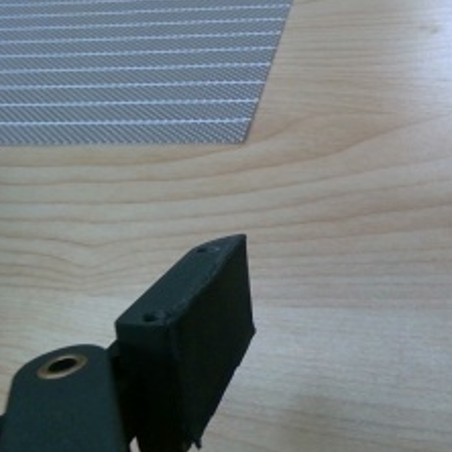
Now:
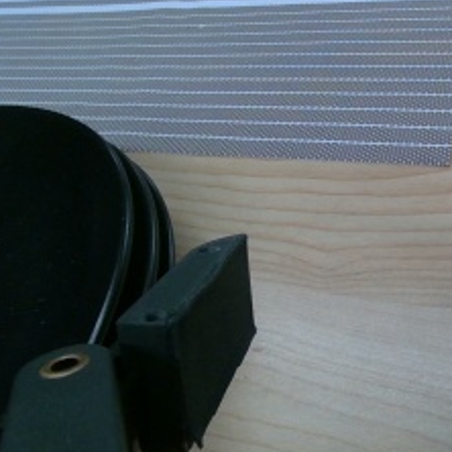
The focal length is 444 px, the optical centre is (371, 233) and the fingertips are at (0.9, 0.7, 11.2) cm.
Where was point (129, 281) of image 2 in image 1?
out of view
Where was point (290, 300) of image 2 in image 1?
[40, 307]
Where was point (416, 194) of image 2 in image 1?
[203, 175]
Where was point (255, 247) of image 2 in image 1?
[13, 248]
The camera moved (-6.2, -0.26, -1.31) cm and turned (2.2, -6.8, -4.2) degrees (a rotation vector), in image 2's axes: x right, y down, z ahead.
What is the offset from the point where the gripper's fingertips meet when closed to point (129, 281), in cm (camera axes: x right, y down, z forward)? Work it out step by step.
In image 1: out of view, so can't triangulate
Depth by eye ≈ 13.4 cm
Right of the camera = (x − centre x) × depth ÷ focal length = (129 − 371) × 13.4 ÷ 444 = -7.3 cm
Down from the camera = (y − centre y) × depth ÷ focal length = (281 − 233) × 13.4 ÷ 444 = 1.4 cm
Offset = (right, down, depth) − fingertips = (-7.3, 1.4, 13.4) − (0.9, 0.7, 11.2) = (-8.2, 0.7, 2.2) cm
If I closed now, would that point be between the fingertips? no
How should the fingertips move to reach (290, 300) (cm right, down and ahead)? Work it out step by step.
In image 1: (40, 307)
Lens distortion: small
Without the rotation = (40, 307) rotated by (-2.2, 6.8, 4.2) degrees = (109, 297)
Parallax in x = 109 − 290 = -181 px
Pixels from centre = 109 − 371 = -262 px
Depth = (focal length × move right − pixels from centre × move ahead) ÷ parallax = (444 × (-6.2) − (-262) × (-1.31)) ÷ (-181) = (-2752.8 − 343.22) ÷ (-181) = -3096.02 ÷ (-181) = 17.1 cm
Right of the camera = (x − centre x) × depth ÷ focal length = (290 − 371) × 17.1 ÷ 444 = -3.1 cm
Down from the camera = (y − centre y) × depth ÷ focal length = (300 − 233) × 17.1 ÷ 444 = 2.6 cm
Offset = (right, down, depth) − fingertips = (-3.1, 2.6, 17.1) − (0.9, 0.7, 11.2) = (-4.0, 1.9, 5.9) cm
If I closed now, would that point be between the fingertips? no
